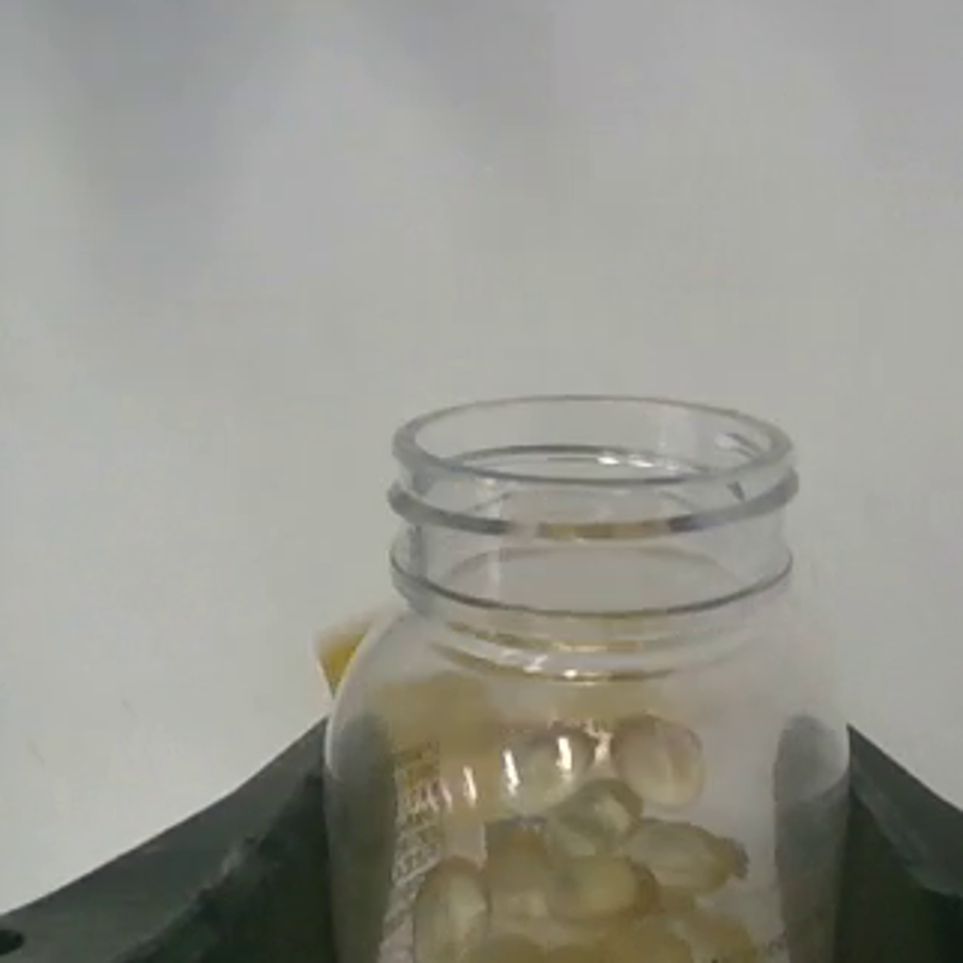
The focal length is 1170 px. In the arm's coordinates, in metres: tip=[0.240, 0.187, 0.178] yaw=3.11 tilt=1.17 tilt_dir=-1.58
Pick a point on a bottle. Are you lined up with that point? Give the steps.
Bottle: at (590, 856)
Where the gripper would land if lowered vertically: (588, 732)
Error right in the image ≈ 0.004 m
Error up in the image ≈ -0.019 m
Image right, in the arm's axes = (cos(yaw), sin(yaw)) = (cos(3.11), sin(3.11)) = (-1.000, 0.032)
Image up, in the arm's axes = (-sin(yaw), cos(yaw)) = (-0.032, -1.000)
Move = error right * image right + error up * image up = 0.004 * (-1.000, 0.032) + (-0.019) * (-0.032, -1.000) = (-0.003, 0.019) m
Target = tip + move = (0.240, 0.187) + (-0.003, 0.019) = (0.237, 0.206) m
Distance to move = sqrt((-0.003)^2 + 0.019^2) = 0.019 m
Lined up (within 0.02 m)? 0.019 < 0.02, so yes
